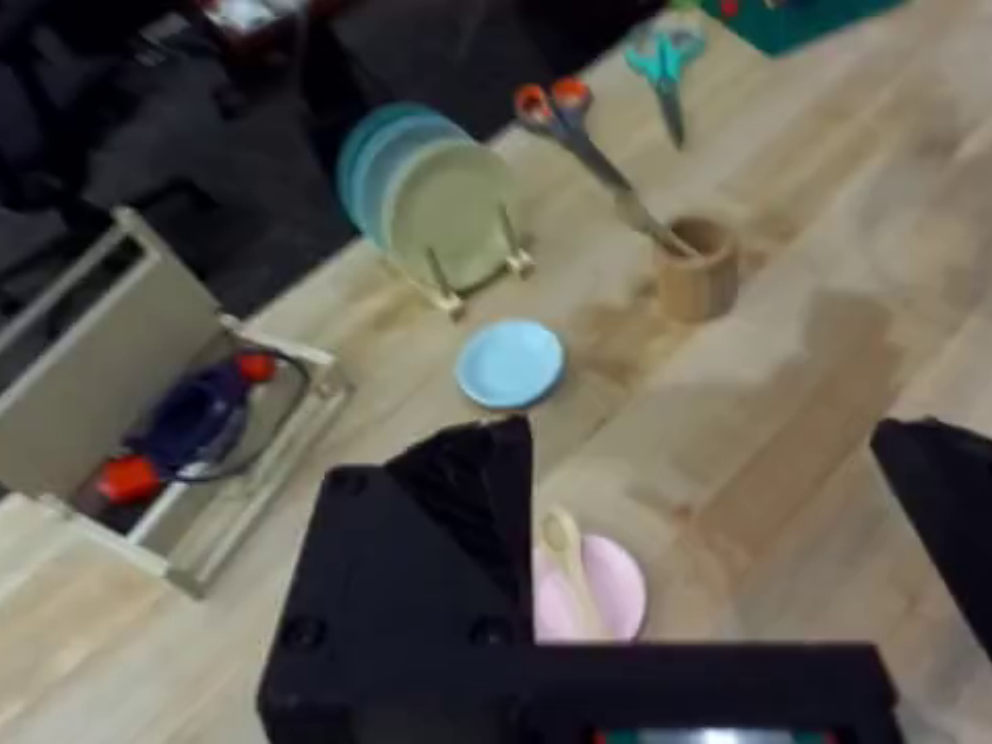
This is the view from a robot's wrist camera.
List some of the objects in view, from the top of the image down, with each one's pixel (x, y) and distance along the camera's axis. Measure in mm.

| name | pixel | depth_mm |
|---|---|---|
| teal scissors | [662, 56] | 756 |
| orange-handled scissors | [559, 112] | 730 |
| light blue plate | [375, 120] | 581 |
| light blue plate | [387, 135] | 569 |
| light blue plate | [373, 178] | 574 |
| green plate | [449, 199] | 567 |
| wooden cup | [703, 286] | 528 |
| light blue plate | [507, 364] | 561 |
| wooden spoon | [561, 536] | 453 |
| pink plate | [618, 585] | 435 |

